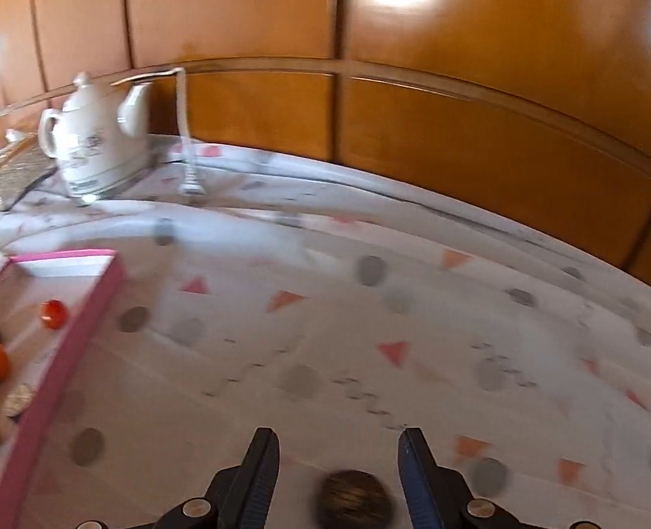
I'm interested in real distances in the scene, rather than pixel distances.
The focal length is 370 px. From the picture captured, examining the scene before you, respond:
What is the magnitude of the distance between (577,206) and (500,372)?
0.743 ft

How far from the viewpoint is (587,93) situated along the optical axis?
27.5 cm

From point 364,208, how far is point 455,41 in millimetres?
214

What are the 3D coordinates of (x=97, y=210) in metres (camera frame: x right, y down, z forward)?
(-0.311, -0.089, 0.439)

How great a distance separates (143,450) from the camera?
20.5cm

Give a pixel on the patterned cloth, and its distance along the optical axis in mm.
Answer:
(406,340), 290 mm

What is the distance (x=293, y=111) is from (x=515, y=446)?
44.2cm

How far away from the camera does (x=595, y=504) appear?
6.69 inches

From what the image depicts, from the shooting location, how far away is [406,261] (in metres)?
0.33

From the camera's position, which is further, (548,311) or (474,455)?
(548,311)

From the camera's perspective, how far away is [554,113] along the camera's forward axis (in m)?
0.31

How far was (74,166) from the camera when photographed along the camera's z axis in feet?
1.45

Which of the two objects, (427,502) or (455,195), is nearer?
(427,502)

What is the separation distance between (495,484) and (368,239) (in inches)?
9.27

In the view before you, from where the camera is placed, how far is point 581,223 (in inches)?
13.84

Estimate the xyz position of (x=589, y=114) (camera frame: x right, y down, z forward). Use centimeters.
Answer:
(26.0, -17.0, 28.5)

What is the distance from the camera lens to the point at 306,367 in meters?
0.27

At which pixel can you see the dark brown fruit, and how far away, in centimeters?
[355, 512], 16.4 centimeters

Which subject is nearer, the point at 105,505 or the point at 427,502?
the point at 427,502
